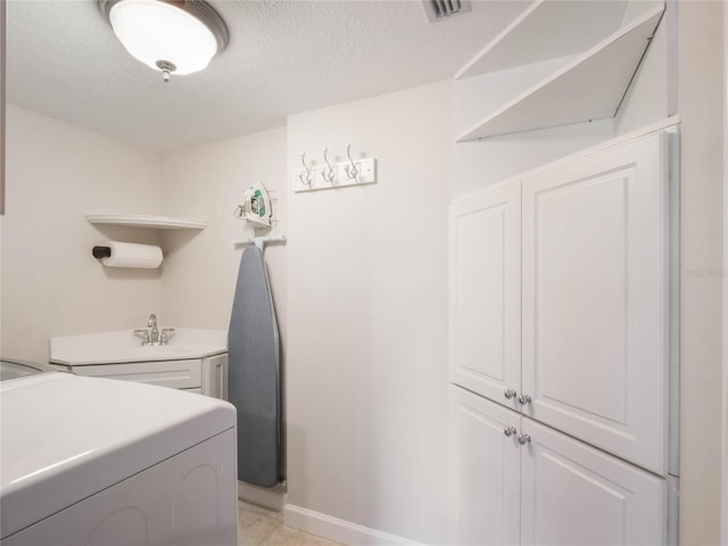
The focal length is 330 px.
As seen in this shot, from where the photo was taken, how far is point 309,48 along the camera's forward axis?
4.51 ft

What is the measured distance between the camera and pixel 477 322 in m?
1.27

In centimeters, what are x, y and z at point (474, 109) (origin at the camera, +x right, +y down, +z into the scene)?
(51, -74, 152)

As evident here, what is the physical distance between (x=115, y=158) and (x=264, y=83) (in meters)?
1.39

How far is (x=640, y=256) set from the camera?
30.6 inches

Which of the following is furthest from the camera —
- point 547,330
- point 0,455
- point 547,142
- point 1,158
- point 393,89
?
point 393,89

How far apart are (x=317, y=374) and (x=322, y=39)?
5.21 feet

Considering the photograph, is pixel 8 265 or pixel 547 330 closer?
pixel 547 330

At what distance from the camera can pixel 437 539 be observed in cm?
158

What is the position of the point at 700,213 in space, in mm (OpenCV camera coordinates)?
(697, -124, 692)

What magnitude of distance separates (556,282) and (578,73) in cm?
65

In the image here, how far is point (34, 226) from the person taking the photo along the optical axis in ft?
6.22

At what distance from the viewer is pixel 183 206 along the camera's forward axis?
2461 millimetres

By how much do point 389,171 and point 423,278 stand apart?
0.58 m

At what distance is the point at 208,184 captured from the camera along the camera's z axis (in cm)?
236

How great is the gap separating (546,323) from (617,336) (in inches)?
7.7

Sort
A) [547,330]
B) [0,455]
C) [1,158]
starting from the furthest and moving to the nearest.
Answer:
[547,330]
[1,158]
[0,455]

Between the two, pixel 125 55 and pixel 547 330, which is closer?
pixel 547 330

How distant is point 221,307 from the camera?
2293 mm

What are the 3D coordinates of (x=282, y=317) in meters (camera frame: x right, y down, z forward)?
(-0.50, 0.28, 2.06)

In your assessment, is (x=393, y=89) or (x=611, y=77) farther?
(x=393, y=89)

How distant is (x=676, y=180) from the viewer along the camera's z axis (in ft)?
2.43

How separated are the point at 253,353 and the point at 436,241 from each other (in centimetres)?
126
